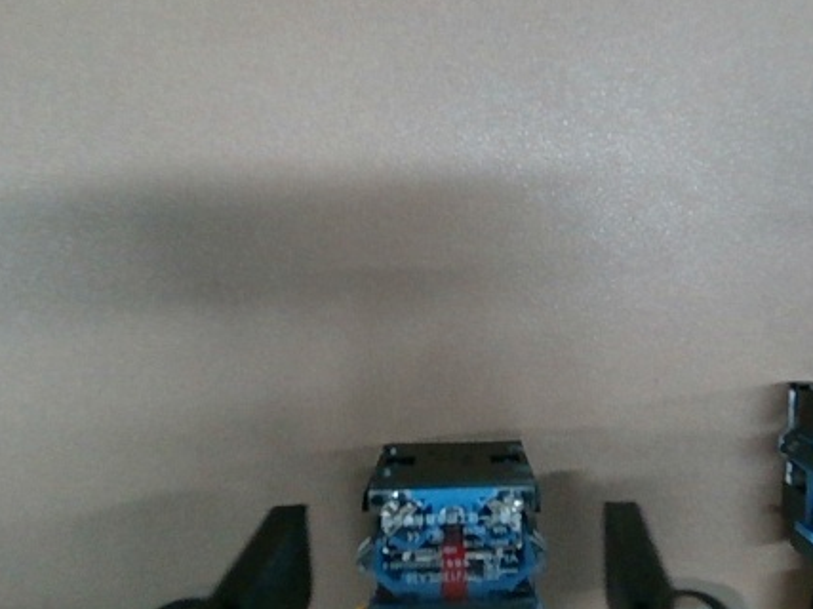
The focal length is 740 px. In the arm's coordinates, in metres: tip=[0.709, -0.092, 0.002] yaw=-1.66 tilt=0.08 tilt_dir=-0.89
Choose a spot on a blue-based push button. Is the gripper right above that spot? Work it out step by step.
Blue-based push button: pixel (452, 537)
Where the gripper would land: (454, 533)
Offset right in the picture ≈ -0.001 m
Offset up in the picture ≈ 0.008 m
Picture right, in the arm's axes = (cos(yaw), sin(yaw)) = (cos(-1.66), sin(-1.66)) = (-0.089, -0.996)
Picture up, in the arm's axes = (-sin(yaw), cos(yaw)) = (0.996, -0.089)
Move = offset right * picture right + offset up * picture up = -0.001 * (-0.089, -0.996) + 0.008 * (0.996, -0.089) = (0.008, 0.000) m
Goal = tip + move = (0.709, -0.092) + (0.008, 0.000) = (0.717, -0.092) m
Length of the move = sqrt(0.008^2 + 0.000^2) = 0.008 m
Lined up (within 0.02 m)? 0.008 < 0.02, so yes
